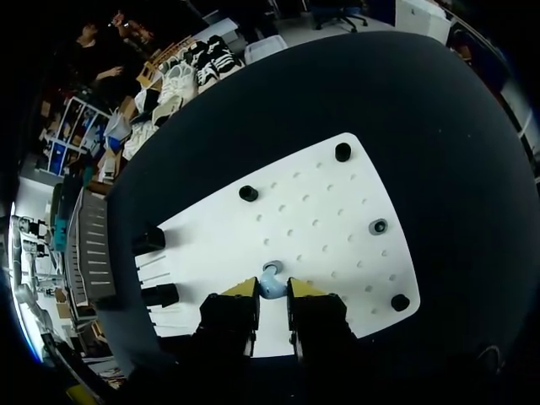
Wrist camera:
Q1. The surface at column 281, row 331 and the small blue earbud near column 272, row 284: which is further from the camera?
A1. the surface at column 281, row 331

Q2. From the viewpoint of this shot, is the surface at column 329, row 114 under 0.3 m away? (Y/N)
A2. Y

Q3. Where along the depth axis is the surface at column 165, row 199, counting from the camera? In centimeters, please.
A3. 19.3 cm

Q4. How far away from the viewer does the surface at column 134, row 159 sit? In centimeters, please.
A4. 24.9 cm

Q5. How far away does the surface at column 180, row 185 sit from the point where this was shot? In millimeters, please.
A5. 187 mm

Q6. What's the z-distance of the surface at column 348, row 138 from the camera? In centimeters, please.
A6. 12.8 cm

